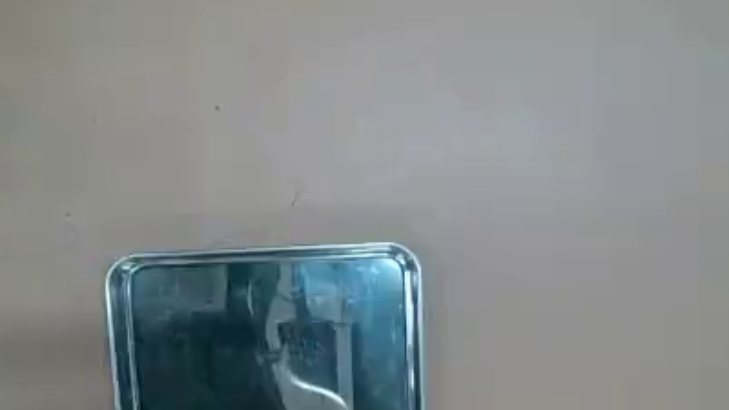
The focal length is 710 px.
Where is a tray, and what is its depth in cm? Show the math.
Location: (268, 365)
Edge pixels: (112, 372), (424, 358)
Span in the image = √((424 − 112)² + (372 − 358)²) = 312 px
Actual span ≈ 27.1 cm
Depth = focal length × actual span ÷ span in the image = 710 × 27.1 ÷ 312 = 61.7 cm
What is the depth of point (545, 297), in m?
0.619
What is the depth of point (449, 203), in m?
0.606
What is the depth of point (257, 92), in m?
0.591
